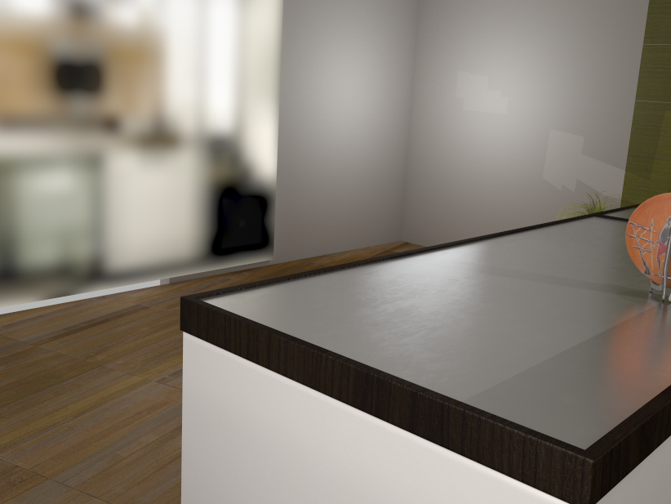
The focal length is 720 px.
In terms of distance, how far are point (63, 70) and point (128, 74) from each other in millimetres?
432

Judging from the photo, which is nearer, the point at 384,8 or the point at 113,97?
the point at 113,97

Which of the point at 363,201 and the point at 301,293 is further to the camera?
the point at 363,201

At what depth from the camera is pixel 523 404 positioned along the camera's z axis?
0.80 metres

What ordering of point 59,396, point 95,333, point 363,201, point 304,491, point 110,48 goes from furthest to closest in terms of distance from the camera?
point 363,201, point 110,48, point 95,333, point 59,396, point 304,491

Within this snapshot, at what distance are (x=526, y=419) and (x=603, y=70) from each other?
17.7 feet

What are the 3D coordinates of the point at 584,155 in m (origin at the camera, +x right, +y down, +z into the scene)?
(2.01, -0.78, 5.75)

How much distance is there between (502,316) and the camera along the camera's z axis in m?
1.11

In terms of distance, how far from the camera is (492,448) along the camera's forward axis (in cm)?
75

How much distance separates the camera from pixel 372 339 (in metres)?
0.98

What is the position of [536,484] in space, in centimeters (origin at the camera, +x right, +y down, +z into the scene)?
(20, 23, 72)

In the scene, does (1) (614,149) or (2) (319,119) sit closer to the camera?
(1) (614,149)

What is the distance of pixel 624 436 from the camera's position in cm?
73

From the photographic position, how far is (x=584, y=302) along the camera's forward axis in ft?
3.99

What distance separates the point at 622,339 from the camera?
3.40 ft

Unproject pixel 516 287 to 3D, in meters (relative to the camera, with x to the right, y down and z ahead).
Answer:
(0.33, 0.06, 1.29)

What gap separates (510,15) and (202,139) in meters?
2.84

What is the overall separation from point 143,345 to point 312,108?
2.69 m

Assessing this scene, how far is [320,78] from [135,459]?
3.87m

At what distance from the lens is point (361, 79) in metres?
6.30

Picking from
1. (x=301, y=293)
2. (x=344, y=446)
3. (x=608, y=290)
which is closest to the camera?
(x=344, y=446)

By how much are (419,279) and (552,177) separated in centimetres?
500

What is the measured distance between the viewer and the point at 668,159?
531 centimetres
